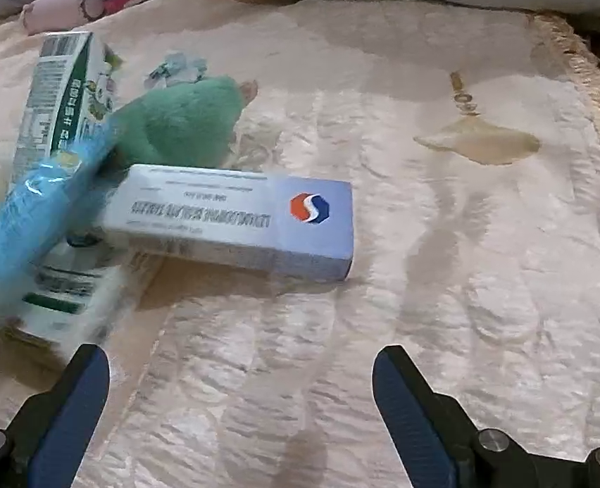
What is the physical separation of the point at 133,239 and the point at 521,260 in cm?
17.6

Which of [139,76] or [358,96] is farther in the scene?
[139,76]

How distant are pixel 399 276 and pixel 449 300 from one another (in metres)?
0.03

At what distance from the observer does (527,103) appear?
24.0 cm

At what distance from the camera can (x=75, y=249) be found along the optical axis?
19.8 centimetres

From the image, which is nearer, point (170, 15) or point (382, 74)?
point (382, 74)

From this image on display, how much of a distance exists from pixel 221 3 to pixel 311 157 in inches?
10.66

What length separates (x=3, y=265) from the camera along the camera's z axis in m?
0.15

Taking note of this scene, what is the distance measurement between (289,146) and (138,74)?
205mm

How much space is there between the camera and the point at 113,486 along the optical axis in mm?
137

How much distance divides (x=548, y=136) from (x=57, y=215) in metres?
0.27

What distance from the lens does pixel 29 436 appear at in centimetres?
6.7

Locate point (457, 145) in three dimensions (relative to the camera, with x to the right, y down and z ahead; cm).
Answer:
(9.2, -5.6, 23.5)

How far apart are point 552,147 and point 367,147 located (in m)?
0.11

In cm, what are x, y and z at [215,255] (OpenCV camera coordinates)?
(-3.7, 0.5, 18.7)

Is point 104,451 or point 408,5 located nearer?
point 104,451

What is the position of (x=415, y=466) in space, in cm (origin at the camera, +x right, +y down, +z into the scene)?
(2.7, 5.0, 8.7)

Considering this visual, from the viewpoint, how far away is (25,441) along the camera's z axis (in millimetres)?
66

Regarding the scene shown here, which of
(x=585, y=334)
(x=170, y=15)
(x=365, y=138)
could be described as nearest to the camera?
(x=585, y=334)

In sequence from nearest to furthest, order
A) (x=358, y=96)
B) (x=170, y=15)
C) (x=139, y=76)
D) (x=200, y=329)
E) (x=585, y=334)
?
(x=585, y=334) < (x=200, y=329) < (x=358, y=96) < (x=139, y=76) < (x=170, y=15)

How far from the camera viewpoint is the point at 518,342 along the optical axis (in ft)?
0.49

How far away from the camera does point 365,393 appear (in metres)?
0.15

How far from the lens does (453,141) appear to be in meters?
0.24
